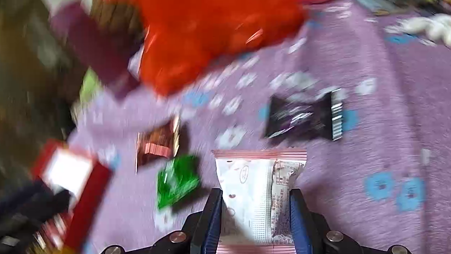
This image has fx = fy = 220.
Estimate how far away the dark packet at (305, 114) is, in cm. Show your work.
Actual size ≈ 6.0 cm
Edges: (268, 114), (342, 114)
Size in pixels = 342 - 268 = 74 px
Distance = focal length * actual size / size in pixels = 220 * 6.0 / 74 = 17.8 cm
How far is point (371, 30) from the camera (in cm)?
20.6
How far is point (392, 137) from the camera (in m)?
0.14
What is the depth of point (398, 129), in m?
0.14
